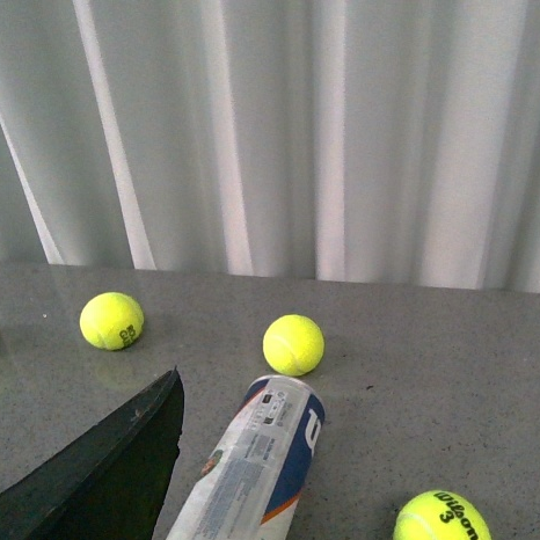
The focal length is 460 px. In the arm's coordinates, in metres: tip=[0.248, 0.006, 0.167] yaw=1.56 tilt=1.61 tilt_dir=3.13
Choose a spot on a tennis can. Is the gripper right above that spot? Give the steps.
Tennis can: pixel (255, 469)
Going straight down, the gripper lands: below the picture
Offset right in the picture ~ -0.067 m
Offset up in the picture ~ 0.143 m
Picture right, in the arm's axes = (cos(yaw), sin(yaw)) = (cos(1.56), sin(1.56)) = (0.011, 1.000)
Picture up, in the arm's axes = (-sin(yaw), cos(yaw)) = (-1.000, 0.011)
Move = offset right * picture right + offset up * picture up = -0.067 * (0.011, 1.000) + 0.143 * (-1.000, 0.011) = (-0.144, -0.065) m
Target = tip + move = (0.248, 0.006) + (-0.144, -0.065) = (0.104, -0.059) m
Distance to move = sqrt((-0.144)**2 + (-0.065)**2) = 0.158 m
Lined up (within 0.02 m)? 0.158 >= 0.02, so no
